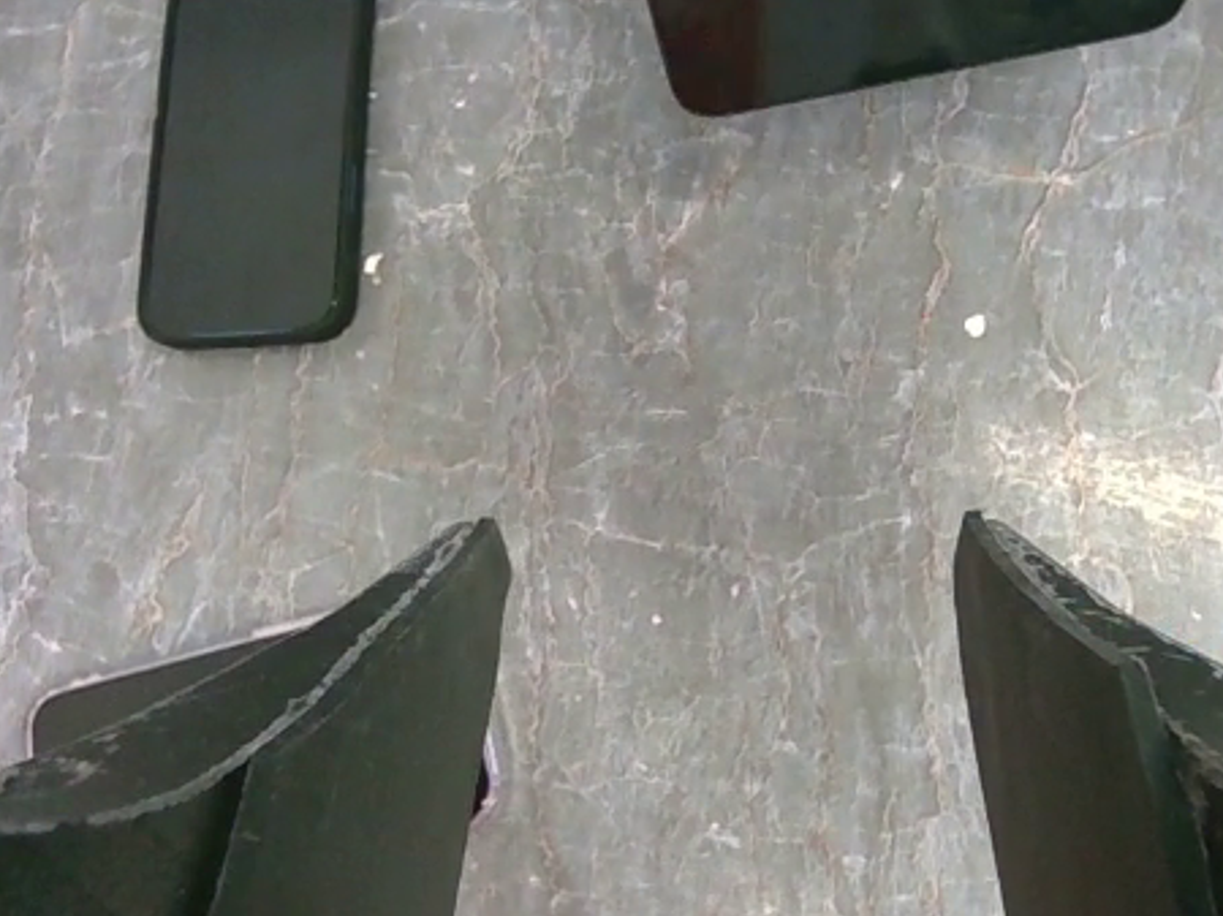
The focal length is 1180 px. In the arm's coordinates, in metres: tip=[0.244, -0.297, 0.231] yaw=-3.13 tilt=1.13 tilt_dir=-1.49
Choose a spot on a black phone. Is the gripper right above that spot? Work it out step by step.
Black phone: at (264, 74)
Going straight down, the gripper lands at: (844, 636)
Error right in the image ~ -0.197 m
Error up in the image ~ 0.194 m
Image right, in the arm's axes = (cos(yaw), sin(yaw)) = (cos(-3.13), sin(-3.13)) = (-1.000, -0.012)
Image up, in the arm's axes = (-sin(yaw), cos(yaw)) = (0.012, -1.000)
Move = error right * image right + error up * image up = -0.197 * (-1.000, -0.012) + 0.194 * (0.012, -1.000) = (0.199, -0.192) m
Target = tip + move = (0.244, -0.297) + (0.199, -0.192) = (0.443, -0.489) m
Length of the move = sqrt(0.199**2 + (-0.192)**2) = 0.277 m
Lined up (within 0.02 m)? 0.277 >= 0.02, so no
